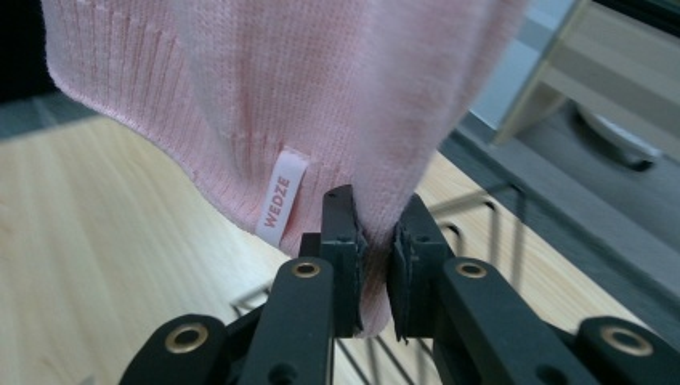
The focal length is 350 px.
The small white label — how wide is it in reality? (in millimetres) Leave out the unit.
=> 11
